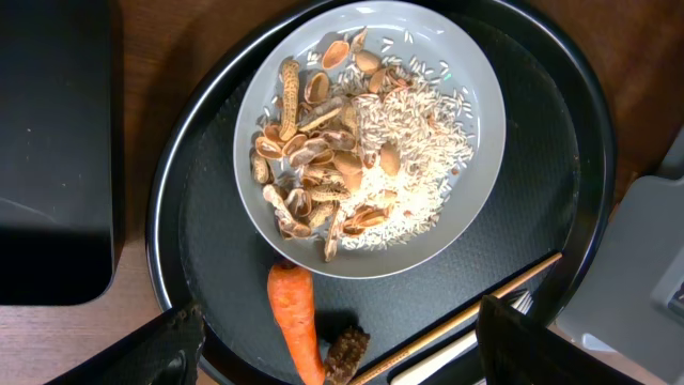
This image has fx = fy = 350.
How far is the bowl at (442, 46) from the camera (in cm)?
23.6
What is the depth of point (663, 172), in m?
0.31
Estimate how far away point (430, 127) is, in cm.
23.6
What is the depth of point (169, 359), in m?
0.08
